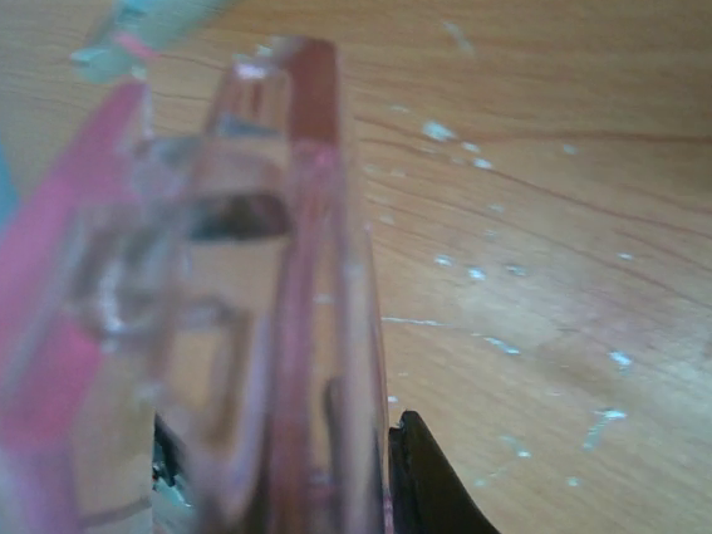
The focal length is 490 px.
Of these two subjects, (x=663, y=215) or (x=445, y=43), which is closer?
(x=663, y=215)

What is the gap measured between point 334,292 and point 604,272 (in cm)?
10.1

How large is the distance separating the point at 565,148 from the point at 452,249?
4.7 centimetres

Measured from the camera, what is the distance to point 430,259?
16.2cm

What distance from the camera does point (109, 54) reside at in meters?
0.164

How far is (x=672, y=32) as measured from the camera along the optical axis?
3.78 inches

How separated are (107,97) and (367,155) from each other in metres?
0.222

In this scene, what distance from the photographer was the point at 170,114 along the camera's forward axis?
25.3cm

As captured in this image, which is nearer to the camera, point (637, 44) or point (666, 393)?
point (637, 44)

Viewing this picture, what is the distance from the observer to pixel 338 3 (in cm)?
15.1

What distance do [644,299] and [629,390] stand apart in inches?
1.06

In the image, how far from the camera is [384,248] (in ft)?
0.574

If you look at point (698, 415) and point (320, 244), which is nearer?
point (698, 415)

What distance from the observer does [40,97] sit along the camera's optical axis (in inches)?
15.75

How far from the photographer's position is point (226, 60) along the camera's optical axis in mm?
203

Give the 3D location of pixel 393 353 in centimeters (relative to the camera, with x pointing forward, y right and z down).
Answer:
(19.2, 1.5, 3.4)

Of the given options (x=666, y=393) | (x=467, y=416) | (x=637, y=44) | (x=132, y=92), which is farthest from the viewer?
(x=132, y=92)

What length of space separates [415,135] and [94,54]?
0.383 feet

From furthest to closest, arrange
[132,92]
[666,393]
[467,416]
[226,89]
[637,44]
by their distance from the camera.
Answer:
[132,92] > [226,89] > [467,416] > [666,393] > [637,44]

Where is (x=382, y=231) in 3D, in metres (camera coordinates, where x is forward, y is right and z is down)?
(0.173, 0.009, -0.012)

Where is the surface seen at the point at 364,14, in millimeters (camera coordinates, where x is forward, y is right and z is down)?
(146, 3, -76)

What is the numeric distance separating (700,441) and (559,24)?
0.346 feet

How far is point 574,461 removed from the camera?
0.490 feet
